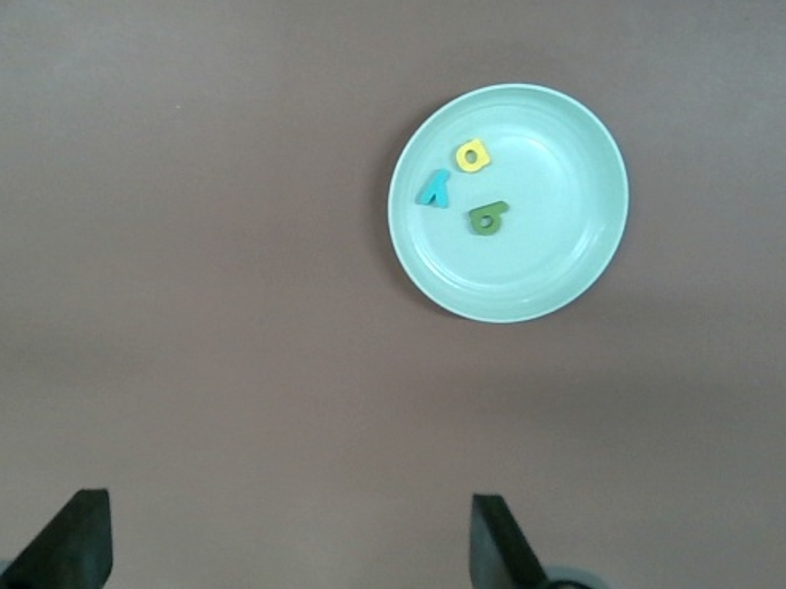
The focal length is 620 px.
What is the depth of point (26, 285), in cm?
56.4
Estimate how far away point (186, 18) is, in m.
0.506
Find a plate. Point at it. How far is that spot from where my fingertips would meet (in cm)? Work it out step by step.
Where the fingertips would meet: pixel (296, 507), depth ≈ 16.4 cm
Plate: pixel (514, 262), depth ≈ 54.0 cm
Ahead = object depth - fingertip depth = 54.0 - 16.4 = 37.6 cm
Right of the fingertips ≈ 16.7 cm
Down from the fingertips ≈ -7.9 cm
Straight-line distance = √(ahead² + right² + down²) = √(37.6² + 16.7² + (-7.9)²) = 41.9 cm
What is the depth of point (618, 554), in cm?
61.1
